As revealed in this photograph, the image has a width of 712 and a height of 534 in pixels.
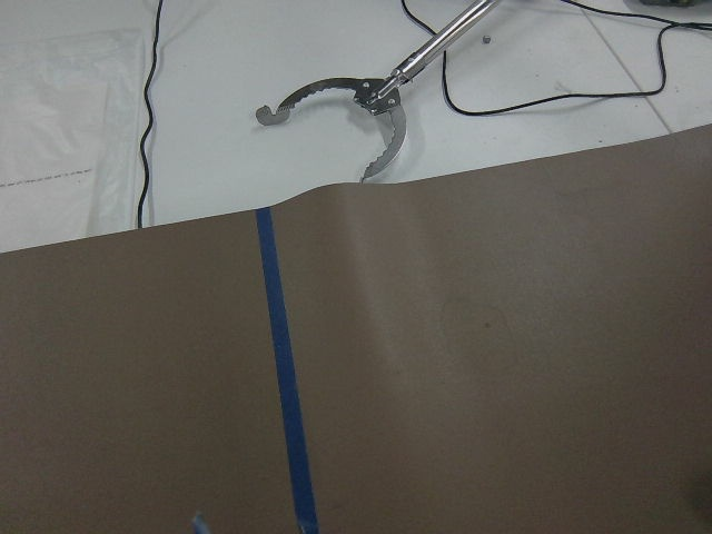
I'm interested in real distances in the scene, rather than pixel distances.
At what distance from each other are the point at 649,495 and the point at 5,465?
0.334 metres

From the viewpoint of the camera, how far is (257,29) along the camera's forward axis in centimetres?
63.0

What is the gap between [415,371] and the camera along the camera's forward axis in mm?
293

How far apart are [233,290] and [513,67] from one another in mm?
441

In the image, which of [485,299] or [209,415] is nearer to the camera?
[209,415]

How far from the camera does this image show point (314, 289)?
12.67 inches

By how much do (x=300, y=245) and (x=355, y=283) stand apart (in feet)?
0.151

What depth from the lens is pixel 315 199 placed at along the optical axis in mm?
353

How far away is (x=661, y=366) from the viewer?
292 mm

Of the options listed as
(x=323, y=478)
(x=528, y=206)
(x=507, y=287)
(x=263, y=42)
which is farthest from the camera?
(x=263, y=42)

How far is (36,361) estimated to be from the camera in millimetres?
303

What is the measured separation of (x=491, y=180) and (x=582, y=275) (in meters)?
0.090

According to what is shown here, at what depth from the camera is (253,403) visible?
0.287 m

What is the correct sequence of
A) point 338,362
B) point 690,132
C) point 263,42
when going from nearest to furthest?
point 338,362 < point 690,132 < point 263,42

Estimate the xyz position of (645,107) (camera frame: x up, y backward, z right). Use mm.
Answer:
(174, -551, 309)

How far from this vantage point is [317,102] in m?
0.562

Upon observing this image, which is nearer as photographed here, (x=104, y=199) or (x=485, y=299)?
(x=485, y=299)

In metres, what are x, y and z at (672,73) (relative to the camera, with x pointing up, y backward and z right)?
(0.219, -0.574, 0.352)

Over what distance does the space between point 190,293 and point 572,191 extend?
0.864ft

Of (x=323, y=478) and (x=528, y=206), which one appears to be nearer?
(x=323, y=478)

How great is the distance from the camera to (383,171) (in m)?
0.510

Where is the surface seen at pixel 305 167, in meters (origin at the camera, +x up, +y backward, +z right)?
(0.102, -0.516, -0.051)

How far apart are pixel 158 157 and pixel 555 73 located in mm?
441
